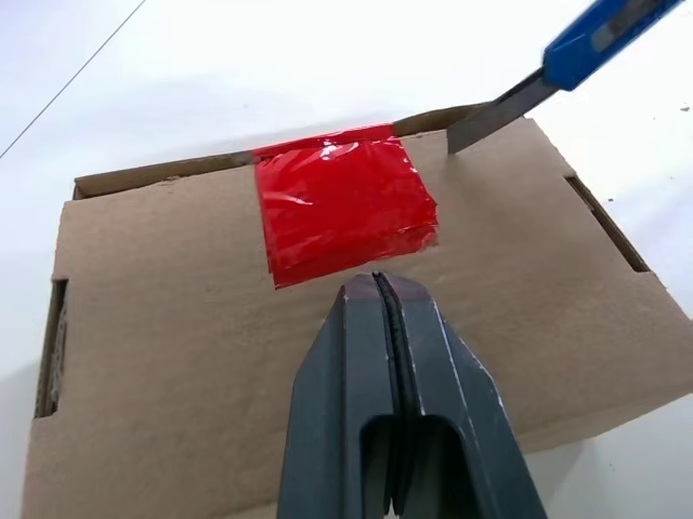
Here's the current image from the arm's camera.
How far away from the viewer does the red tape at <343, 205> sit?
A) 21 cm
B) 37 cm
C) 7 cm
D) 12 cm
D
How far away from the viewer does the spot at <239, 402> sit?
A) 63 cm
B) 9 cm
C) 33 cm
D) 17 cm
B
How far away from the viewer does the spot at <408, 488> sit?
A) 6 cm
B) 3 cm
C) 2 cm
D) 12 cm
A
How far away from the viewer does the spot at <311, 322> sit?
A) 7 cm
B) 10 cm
B
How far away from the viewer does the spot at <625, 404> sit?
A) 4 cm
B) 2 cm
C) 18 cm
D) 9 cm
D
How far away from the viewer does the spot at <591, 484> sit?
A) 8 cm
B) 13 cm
B
